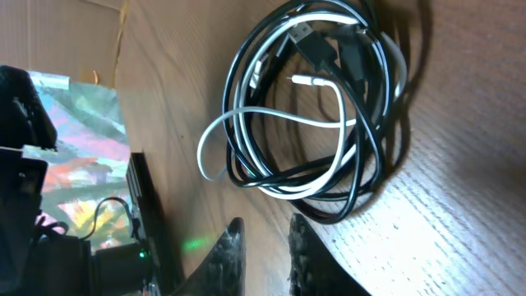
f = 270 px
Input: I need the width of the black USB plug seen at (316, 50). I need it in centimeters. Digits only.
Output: 1.3
